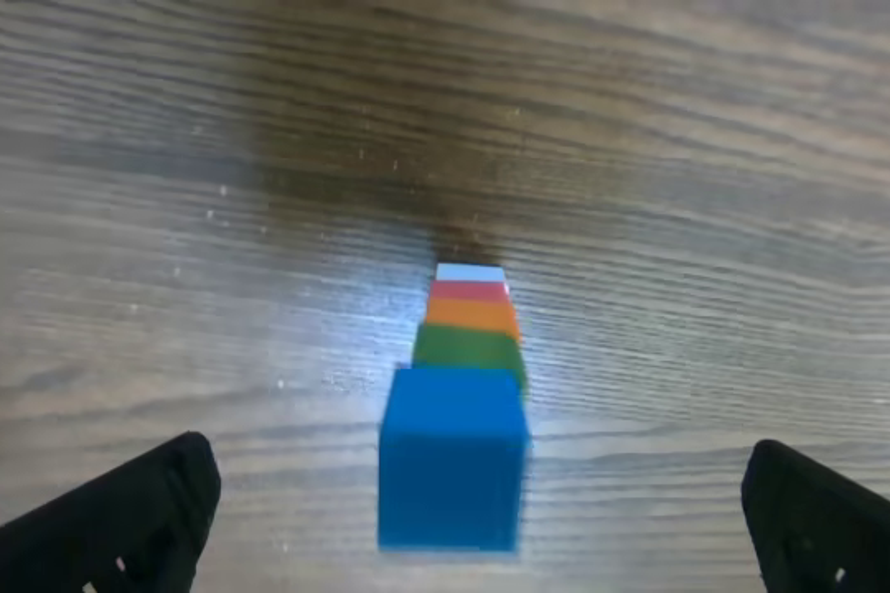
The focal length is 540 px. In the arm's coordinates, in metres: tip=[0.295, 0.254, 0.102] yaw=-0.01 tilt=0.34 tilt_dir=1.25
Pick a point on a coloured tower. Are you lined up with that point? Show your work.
Coloured tower: at (472, 326)
Going straight down, the gripper lands at: (481, 447)
Offset right in the image ≈ -0.001 m
Offset up in the image ≈ 0.010 m
Image right, in the arm's axes = (cos(yaw), sin(yaw)) = (cos(-0.01), sin(-0.01)) = (1.000, -0.010)
Image up, in the arm's axes = (-sin(yaw), cos(yaw)) = (0.010, 1.000)
Move = offset right · image right + offset up · image up = -0.001 · (1.000, -0.010) + 0.010 · (0.010, 1.000) = (-0.001, 0.010) m
Goal = tip + move = (0.295, 0.254) + (-0.001, 0.010) = (0.294, 0.264) m
Length of the move = √((-0.001)² + 0.010²) = 0.010 m
Lined up (within 0.02 m)? 0.010 < 0.02, so yes
